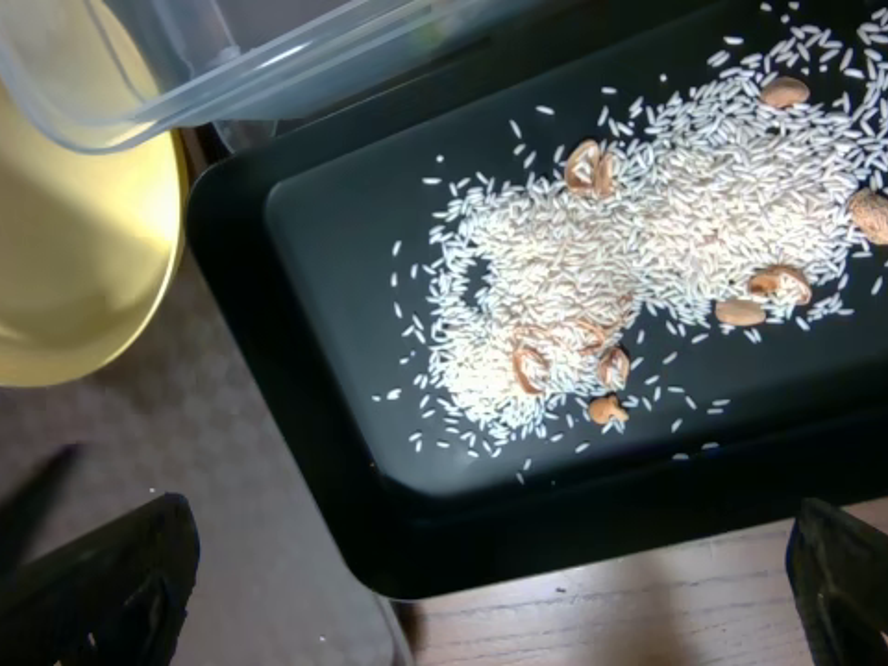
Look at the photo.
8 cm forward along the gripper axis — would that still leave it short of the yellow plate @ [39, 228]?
Yes.
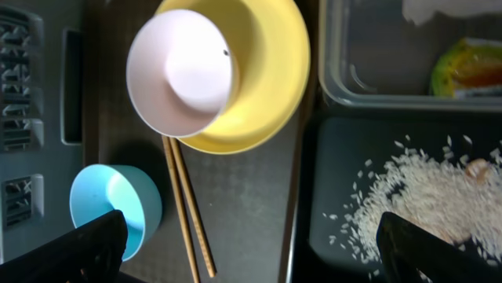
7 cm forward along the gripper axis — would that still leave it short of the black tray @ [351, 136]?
Yes.
